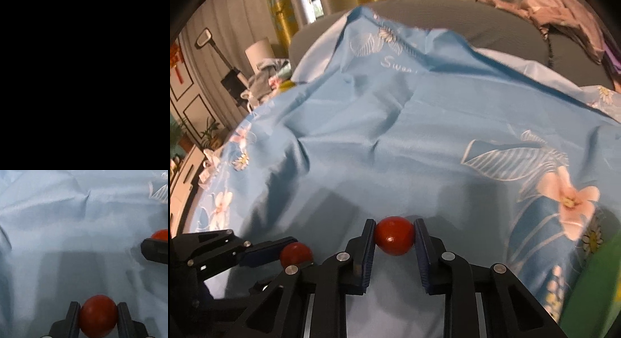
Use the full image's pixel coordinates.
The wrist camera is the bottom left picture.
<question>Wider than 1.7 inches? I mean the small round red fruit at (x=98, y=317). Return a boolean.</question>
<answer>False</answer>
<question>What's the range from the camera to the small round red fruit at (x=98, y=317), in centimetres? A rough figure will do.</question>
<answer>Roughly 10 centimetres from the viewpoint.</answer>
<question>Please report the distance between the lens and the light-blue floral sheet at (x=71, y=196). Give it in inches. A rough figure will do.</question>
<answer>It's 7 inches away.</answer>
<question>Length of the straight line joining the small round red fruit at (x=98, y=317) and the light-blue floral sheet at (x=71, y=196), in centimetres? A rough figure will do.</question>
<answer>It's about 13 centimetres.</answer>
